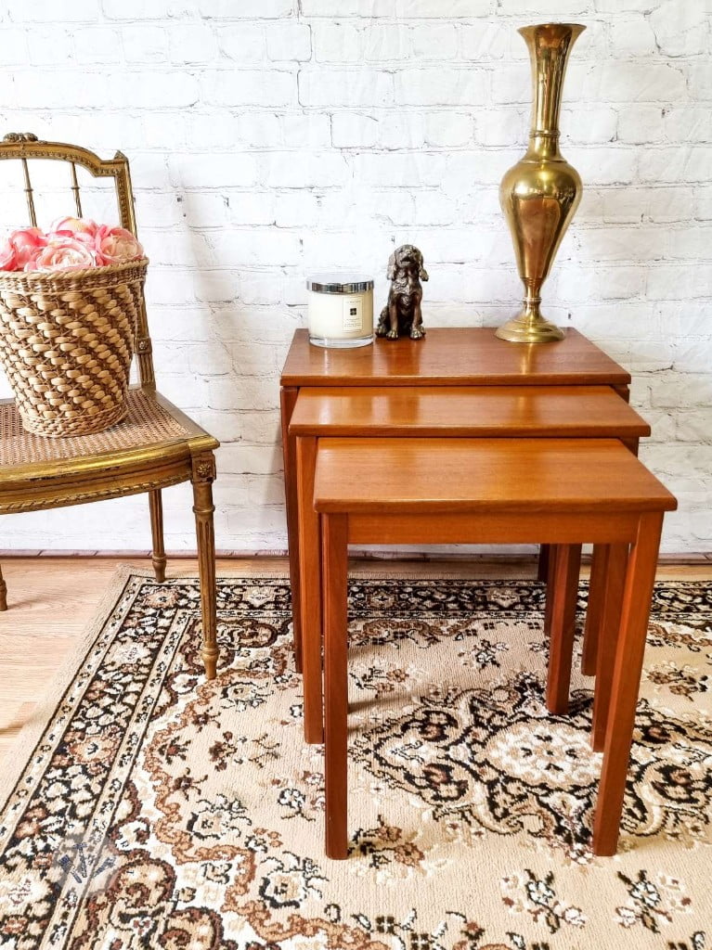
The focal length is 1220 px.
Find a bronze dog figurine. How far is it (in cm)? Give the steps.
Location: (403, 295)
Opposite edges: (395, 340), (408, 244)
Size in pixels = sqrt((408 - 395)^2 + (340 - 244)^2) = 97 px
Actual size ≈ 15.5 cm
Distance from the camera = focal length * actual size / size in pixels = 1220 * 15.5 / 97 = 194.9 cm
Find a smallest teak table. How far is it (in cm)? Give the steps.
Location: (490, 515)
Opposite edges: (317, 509), (650, 595)
Size in pixels = sqrt((650 - 317)^2 + (595 - 509)^2) = 344 px
Actual size ≈ 42.9 cm
Distance from the camera = focal length * actual size / size in pixels = 1220 * 42.9 / 344 = 152.1 cm
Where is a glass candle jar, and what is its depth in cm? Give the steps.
Location: (341, 311)
Opposite edges: (332, 274), (347, 347)
Size in pixels = sqrt((347 - 332)^2 + (347 - 274)^2) = 75 px
Actual size ≈ 11.8 cm
Distance from the camera = focal length * actual size / size in pixels = 1220 * 11.8 / 75 = 191.9 cm
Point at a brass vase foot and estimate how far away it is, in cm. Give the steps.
Location: (529, 330)
Opposite edges: (497, 329), (564, 333)
Size in pixels = sqrt((564 - 497)^2 + (333 - 329)^2) = 67 px
Actual size ≈ 11.3 cm
Distance from the camera = focal length * actual size / size in pixels = 1220 * 11.3 / 67 = 205.8 cm
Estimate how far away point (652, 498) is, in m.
1.473
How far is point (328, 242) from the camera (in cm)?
211.5
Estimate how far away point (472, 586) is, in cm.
220.4
